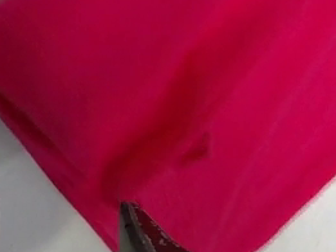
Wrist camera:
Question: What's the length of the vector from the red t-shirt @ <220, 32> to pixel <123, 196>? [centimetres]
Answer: 7.3

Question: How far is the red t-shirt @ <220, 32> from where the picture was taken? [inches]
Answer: 7.8

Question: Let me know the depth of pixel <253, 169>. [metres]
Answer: 0.252

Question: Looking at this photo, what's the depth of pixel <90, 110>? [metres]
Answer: 0.172

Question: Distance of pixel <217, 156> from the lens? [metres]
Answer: 0.230

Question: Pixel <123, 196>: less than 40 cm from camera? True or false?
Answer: True

